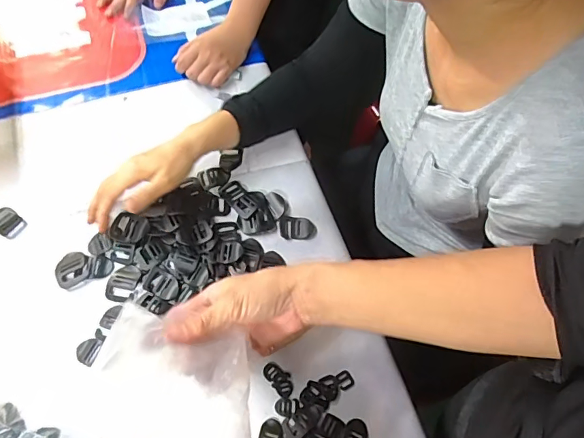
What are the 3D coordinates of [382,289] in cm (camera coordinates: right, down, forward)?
(7.0, 5.4, 34.7)

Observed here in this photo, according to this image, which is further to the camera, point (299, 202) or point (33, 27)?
point (33, 27)

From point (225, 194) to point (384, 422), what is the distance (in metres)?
0.34

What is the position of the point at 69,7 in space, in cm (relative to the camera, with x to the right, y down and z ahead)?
(-36.6, -34.9, 76.1)

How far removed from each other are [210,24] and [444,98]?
442 mm

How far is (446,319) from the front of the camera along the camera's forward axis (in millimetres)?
335

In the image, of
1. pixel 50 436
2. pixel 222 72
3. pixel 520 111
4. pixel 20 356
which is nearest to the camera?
pixel 520 111

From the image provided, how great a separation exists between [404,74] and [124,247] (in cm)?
38.7

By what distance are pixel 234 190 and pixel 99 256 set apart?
7.35 inches

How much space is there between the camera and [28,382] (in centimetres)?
49.3

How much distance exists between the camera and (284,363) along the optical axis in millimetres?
508

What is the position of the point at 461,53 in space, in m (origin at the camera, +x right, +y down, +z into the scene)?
(0.147, -0.144, 0.398)

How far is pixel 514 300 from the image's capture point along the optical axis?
1.039ft

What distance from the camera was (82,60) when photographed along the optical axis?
27.42 inches

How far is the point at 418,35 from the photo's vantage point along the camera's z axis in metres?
0.47

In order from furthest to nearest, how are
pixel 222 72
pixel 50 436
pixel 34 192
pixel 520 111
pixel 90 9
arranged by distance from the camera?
pixel 90 9 → pixel 222 72 → pixel 34 192 → pixel 50 436 → pixel 520 111

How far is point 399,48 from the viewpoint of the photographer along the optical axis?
513mm

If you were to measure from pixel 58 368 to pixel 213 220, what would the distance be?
9.43 inches

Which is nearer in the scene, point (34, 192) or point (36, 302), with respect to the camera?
point (36, 302)

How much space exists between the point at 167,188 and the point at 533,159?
0.37 meters

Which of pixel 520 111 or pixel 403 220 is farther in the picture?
pixel 403 220

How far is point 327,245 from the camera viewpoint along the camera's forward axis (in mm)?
573

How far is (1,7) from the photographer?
759mm
